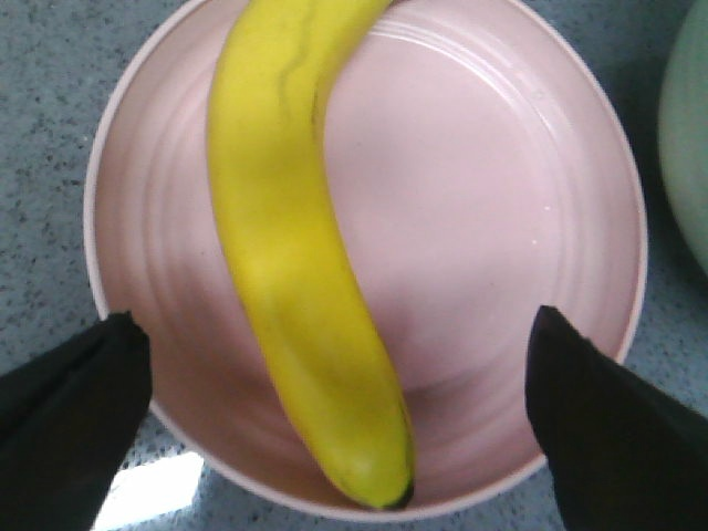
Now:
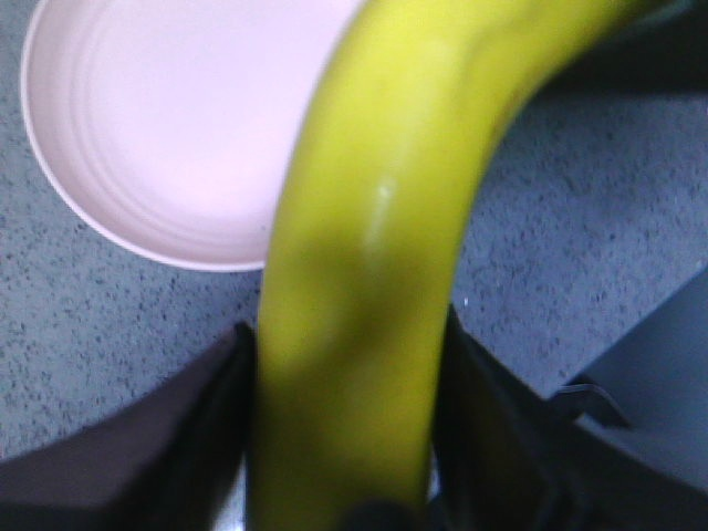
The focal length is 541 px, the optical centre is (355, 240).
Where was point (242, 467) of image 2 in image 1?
on the gripper
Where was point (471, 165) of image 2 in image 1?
moved
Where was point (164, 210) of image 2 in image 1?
[216, 350]
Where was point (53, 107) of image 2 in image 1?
[130, 155]
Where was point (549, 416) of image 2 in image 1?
on the gripper
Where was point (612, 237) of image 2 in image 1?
out of view
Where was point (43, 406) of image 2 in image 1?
out of view
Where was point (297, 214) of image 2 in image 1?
moved
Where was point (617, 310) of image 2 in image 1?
out of view
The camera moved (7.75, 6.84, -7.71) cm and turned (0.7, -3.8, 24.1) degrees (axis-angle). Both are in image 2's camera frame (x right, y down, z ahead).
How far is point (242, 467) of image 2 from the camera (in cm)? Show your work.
Match in image 1: it moves with the camera, so can't triangulate
Estimated depth ≈ 11.0 cm
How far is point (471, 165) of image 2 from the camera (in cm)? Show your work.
Match in image 1: it moved, so can't triangulate
Estimated depth ≈ 10.2 cm
